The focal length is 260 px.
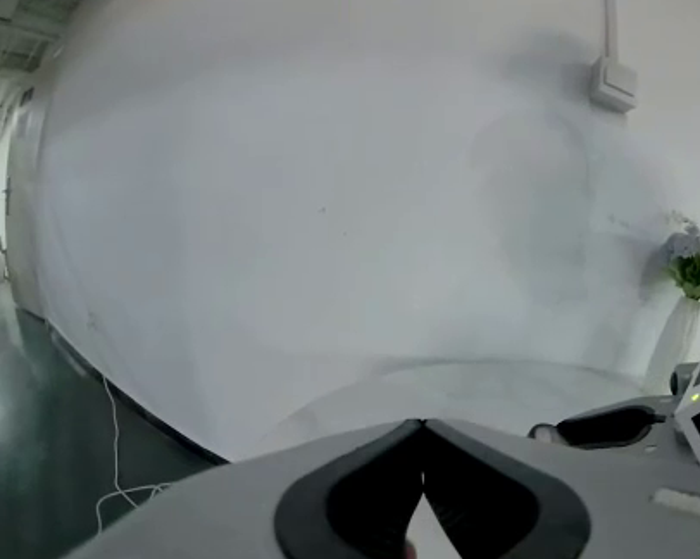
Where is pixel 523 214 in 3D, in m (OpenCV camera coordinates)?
(0.311, -0.126, 0.402)

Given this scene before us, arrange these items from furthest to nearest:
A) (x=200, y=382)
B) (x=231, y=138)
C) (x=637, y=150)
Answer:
1. (x=200, y=382)
2. (x=231, y=138)
3. (x=637, y=150)

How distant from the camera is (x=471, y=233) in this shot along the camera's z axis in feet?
1.454

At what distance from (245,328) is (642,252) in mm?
936

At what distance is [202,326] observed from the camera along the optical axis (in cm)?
73.4

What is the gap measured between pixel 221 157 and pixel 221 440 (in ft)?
2.931

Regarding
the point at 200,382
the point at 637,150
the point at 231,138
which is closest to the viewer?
the point at 637,150

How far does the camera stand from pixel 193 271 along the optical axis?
707mm

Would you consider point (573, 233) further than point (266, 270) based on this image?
No

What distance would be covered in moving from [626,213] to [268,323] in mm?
831

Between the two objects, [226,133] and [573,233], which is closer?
[573,233]

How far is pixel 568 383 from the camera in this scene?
0.335m

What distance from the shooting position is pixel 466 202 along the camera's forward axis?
43.7 cm

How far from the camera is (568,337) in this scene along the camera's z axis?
1.305 feet

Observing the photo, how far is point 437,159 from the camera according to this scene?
1.455 feet

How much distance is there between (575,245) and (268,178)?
654 mm

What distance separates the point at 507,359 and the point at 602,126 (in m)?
0.519

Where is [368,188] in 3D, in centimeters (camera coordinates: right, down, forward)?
(3.1, -17.7, 50.0)

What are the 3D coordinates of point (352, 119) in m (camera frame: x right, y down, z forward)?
(-0.007, -0.318, 0.487)

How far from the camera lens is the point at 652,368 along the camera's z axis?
27.1cm

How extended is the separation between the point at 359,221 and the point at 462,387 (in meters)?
0.360

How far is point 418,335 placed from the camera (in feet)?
1.683

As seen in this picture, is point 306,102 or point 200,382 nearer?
point 306,102
